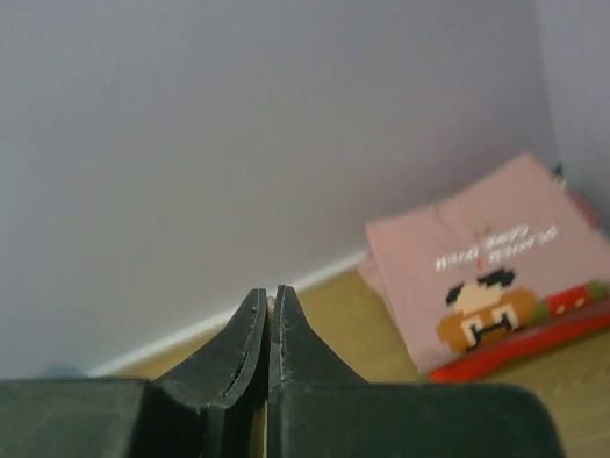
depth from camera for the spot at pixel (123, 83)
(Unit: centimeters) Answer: 53.6
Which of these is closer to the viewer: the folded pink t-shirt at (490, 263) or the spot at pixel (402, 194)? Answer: folded pink t-shirt at (490, 263)
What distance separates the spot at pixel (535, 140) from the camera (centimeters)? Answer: 66.1
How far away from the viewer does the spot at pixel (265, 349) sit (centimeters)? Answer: 9.2
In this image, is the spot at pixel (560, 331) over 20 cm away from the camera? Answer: yes
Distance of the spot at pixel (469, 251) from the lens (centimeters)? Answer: 57.6
